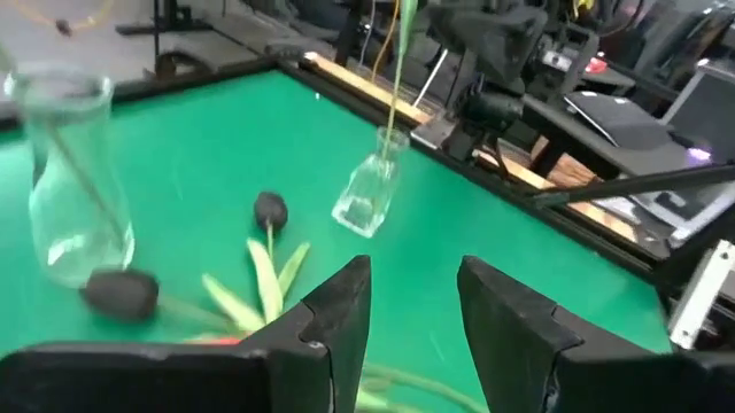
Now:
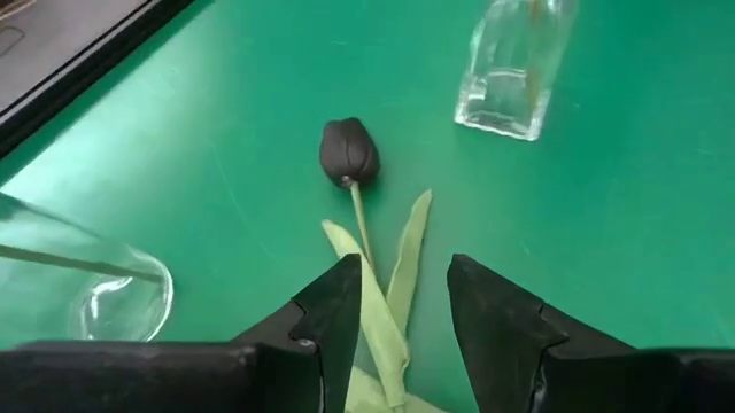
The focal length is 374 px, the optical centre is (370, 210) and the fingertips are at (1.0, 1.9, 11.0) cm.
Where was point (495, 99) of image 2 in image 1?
[353, 210]
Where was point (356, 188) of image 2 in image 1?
[271, 228]
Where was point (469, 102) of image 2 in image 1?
[341, 207]
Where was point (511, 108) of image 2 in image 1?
[361, 216]
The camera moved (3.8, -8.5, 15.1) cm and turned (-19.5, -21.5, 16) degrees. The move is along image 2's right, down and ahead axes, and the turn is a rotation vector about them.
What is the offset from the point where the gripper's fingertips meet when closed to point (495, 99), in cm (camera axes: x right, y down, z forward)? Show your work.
Same point in image 1: (353, 210)
Lens distortion: too large to triangulate
Estimated depth ≈ 21.6 cm
Right of the camera = (x − centre x) × depth ÷ focal length = (495 − 370) × 21.6 ÷ 374 = 7.2 cm
Down from the camera = (y − centre y) × depth ÷ focal length = (99 − 210) × 21.6 ÷ 374 = -6.4 cm
Offset = (right, down, depth) − fingertips = (7.2, -6.4, 21.6) − (1.0, 1.9, 11.0) = (6.2, -8.3, 10.6) cm
Between the fingers? no
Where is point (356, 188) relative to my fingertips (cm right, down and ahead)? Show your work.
Same point in image 1: (271, 228)
Lens distortion: small
With the camera's turn undone = (271, 228) rotated by (19.5, 21.5, -16) degrees = (403, 106)
Disparity in y = 106 − 188 = -82 px
Pixels from centre = 106 − 210 = -104 px
Depth = (focal length × move down − pixels from centre × move ahead) ÷ disparity = (374 × (-8.5) − (-104) × 15.1) ÷ (-82) = (-3179 − (-1570.4)) ÷ (-82) = -1608.6 ÷ (-82) = 19.6 cm
Right of the camera = (x − centre x) × depth ÷ focal length = (356 − 370) × 19.6 ÷ 374 = -0.7 cm
Down from the camera = (y − centre y) × depth ÷ focal length = (188 − 210) × 19.6 ÷ 374 = -1.2 cm
Offset = (right, down, depth) − fingertips = (-0.7, -1.2, 19.6) − (1.0, 1.9, 11.0) = (-1.7, -3.1, 8.6) cm
Between the fingers? no
